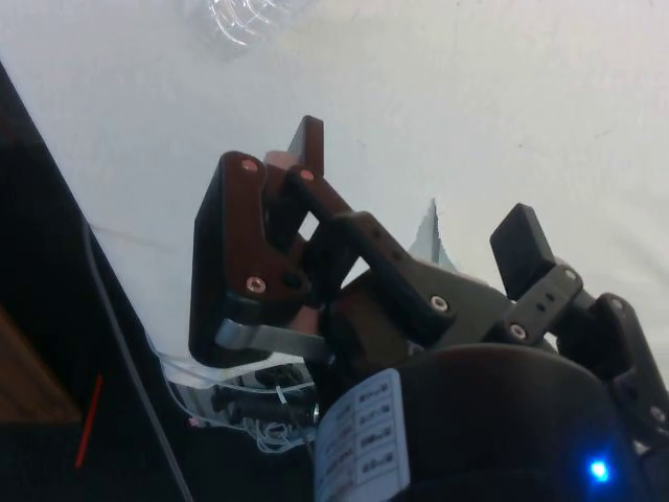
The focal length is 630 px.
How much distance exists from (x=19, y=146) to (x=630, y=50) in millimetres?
1427

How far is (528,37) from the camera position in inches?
20.68

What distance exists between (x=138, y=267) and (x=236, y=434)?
44.4 cm

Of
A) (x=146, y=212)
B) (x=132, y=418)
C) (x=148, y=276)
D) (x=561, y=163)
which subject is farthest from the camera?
(x=132, y=418)

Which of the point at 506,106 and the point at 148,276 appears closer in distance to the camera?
the point at 506,106

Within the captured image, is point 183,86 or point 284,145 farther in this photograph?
point 284,145

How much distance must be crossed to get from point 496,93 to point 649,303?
1.293 ft

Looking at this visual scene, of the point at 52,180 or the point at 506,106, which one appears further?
the point at 52,180

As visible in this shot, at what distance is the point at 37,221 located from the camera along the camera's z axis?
140.6 cm

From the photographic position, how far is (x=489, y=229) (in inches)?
27.49

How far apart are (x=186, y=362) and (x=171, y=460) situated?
0.315 metres

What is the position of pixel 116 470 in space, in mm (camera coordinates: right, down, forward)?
(-373, 352, 1086)

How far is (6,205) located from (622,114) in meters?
1.315

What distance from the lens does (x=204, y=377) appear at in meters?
0.929

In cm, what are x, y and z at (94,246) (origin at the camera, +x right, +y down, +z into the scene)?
(-28.5, -1.9, 75.3)

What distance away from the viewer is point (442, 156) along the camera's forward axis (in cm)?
62.1

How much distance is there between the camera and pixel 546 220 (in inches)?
27.07

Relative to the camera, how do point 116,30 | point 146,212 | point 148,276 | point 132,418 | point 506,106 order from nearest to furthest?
point 116,30, point 506,106, point 146,212, point 148,276, point 132,418

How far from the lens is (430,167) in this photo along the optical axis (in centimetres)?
63.2

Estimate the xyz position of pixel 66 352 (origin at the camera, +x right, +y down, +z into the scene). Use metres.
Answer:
(-0.505, 0.169, 1.197)

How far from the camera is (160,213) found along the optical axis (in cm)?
68.7

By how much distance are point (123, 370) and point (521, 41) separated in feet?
3.107

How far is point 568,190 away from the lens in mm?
655
